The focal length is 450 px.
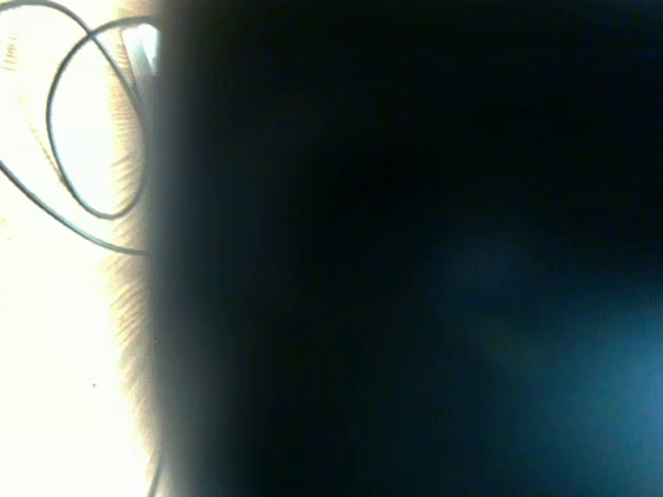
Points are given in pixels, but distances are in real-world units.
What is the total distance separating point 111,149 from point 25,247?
0.156 metres

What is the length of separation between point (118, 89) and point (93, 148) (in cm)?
9.1

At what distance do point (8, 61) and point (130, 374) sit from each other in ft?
0.934

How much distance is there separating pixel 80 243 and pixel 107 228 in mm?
43

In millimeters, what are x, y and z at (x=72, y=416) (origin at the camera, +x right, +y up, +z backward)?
(-204, -132, -349)

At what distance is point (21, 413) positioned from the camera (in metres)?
0.304

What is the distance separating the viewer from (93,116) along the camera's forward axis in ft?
1.401

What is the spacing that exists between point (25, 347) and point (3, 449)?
0.067 meters

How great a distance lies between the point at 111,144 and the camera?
44.9 cm

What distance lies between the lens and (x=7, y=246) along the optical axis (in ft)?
1.018

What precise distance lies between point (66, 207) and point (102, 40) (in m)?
0.198

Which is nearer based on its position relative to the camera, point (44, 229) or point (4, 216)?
point (4, 216)

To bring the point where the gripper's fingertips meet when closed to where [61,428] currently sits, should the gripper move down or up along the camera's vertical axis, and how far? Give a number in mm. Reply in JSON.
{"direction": "down", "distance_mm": 103}

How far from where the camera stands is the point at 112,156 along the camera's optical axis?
0.449 m

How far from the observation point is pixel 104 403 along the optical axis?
38.9cm

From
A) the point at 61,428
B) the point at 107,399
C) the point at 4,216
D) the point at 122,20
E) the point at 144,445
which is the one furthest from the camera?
the point at 122,20

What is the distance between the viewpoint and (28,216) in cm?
33.3

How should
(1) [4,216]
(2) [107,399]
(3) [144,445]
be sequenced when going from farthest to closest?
(3) [144,445]
(2) [107,399]
(1) [4,216]

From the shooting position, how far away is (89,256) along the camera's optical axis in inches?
15.51

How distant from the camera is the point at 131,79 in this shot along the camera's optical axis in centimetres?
50.3

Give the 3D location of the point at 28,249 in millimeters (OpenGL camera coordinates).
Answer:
(-225, 0, -329)

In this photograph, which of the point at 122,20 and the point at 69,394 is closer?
the point at 69,394

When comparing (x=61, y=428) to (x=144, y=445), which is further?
(x=144, y=445)

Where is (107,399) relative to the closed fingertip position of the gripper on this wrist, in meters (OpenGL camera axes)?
(-0.196, -0.099, -0.297)

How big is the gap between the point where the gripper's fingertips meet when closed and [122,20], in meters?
0.543

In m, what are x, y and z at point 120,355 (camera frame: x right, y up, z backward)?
(-0.199, -0.101, -0.420)
